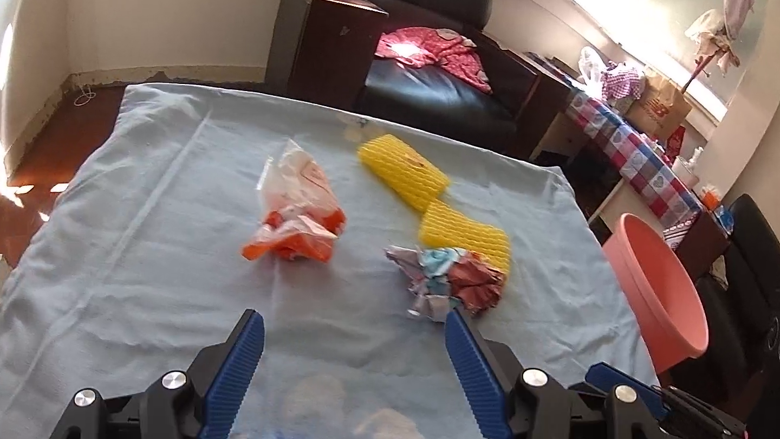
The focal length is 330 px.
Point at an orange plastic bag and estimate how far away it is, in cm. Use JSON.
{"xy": [304, 216], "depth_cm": 18.1}
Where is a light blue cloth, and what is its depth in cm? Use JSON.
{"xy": [135, 275], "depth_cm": 16.3}
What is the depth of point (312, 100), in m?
0.761
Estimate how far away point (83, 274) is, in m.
0.147
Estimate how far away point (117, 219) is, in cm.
18.0
